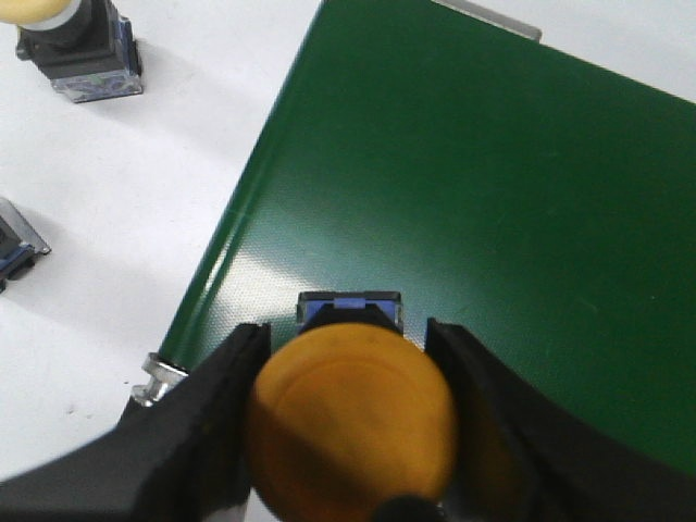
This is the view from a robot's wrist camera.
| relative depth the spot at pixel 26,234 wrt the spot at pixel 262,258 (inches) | 2 |
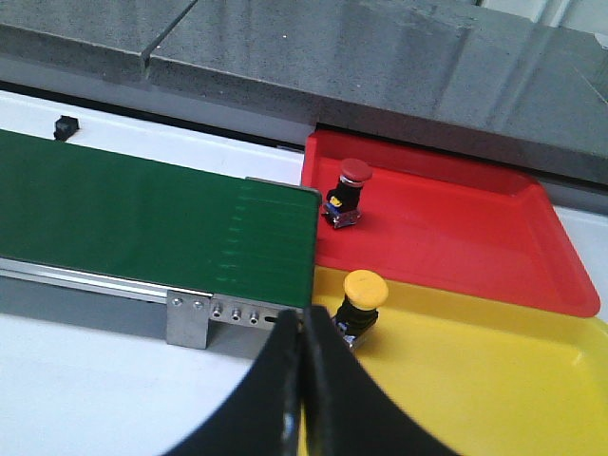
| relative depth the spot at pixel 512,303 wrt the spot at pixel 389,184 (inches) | -7 |
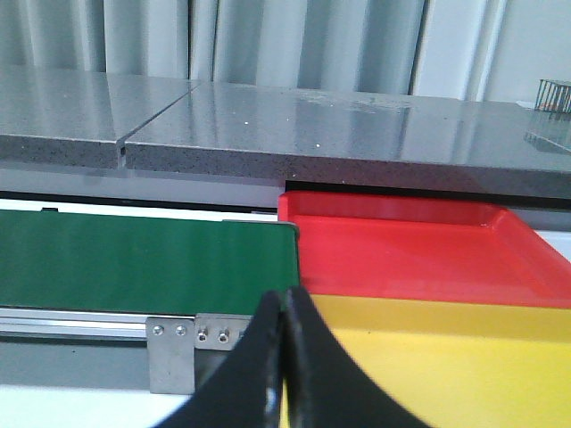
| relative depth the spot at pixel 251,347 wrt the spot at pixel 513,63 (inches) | -41 |
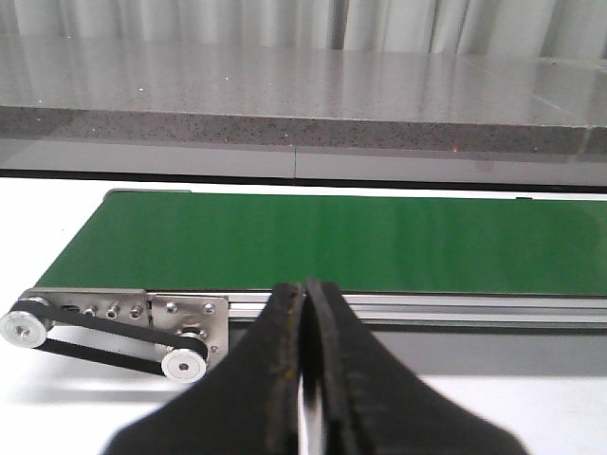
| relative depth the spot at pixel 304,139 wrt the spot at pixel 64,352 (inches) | 12 |
